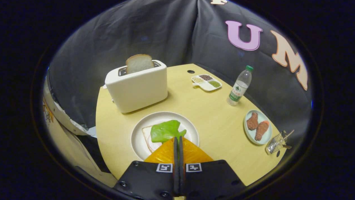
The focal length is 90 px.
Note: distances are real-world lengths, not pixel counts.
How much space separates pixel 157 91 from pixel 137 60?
0.475 feet

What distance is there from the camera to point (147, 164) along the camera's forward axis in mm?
61

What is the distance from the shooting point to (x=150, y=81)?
287mm

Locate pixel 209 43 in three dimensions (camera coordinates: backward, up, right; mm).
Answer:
(-593, 549, 259)

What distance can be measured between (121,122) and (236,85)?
505 millimetres

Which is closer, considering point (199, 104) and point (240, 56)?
point (199, 104)

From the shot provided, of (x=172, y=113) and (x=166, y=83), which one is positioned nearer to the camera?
(x=172, y=113)

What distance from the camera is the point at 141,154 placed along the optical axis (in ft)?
0.658

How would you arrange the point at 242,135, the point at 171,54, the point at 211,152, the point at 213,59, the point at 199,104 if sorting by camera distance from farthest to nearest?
1. the point at 171,54
2. the point at 213,59
3. the point at 199,104
4. the point at 242,135
5. the point at 211,152

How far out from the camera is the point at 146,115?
1.110 feet

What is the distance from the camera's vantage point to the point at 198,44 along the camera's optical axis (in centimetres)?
67.4

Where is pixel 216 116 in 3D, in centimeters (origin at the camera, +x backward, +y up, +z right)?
(-35.4, -7.9, 16.2)

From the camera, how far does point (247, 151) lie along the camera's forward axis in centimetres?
21.3

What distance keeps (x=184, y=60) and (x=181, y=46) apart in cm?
17.5

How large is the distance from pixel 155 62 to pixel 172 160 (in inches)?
13.47

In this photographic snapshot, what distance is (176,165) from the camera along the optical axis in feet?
0.214

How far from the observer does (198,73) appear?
2.078ft

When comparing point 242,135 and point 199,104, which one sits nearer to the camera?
point 242,135

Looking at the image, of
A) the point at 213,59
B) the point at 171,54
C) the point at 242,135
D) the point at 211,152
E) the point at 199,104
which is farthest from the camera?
the point at 171,54

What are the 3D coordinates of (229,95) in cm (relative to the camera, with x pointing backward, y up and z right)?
(-39.4, 2.7, 25.2)

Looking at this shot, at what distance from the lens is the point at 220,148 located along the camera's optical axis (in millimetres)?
247

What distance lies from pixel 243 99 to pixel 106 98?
0.775 meters

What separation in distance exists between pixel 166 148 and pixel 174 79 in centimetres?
48.8
